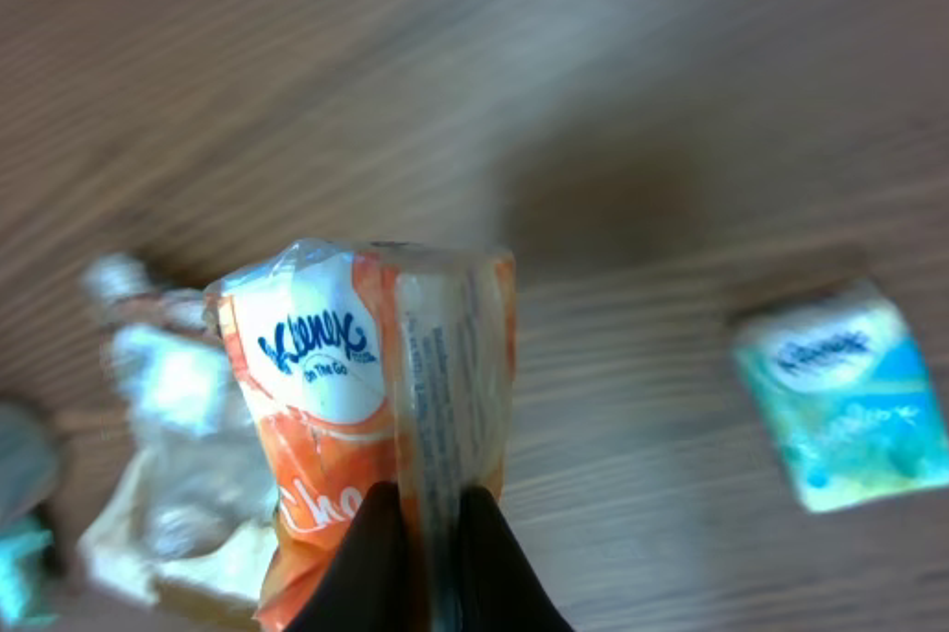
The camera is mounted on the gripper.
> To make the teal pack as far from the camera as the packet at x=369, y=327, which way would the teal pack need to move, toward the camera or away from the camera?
toward the camera
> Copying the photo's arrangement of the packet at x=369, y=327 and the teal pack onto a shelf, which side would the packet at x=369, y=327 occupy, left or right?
left
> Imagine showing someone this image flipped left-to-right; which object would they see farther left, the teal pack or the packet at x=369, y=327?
the teal pack
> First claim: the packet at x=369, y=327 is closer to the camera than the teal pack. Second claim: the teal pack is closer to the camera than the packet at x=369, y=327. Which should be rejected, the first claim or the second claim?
the second claim
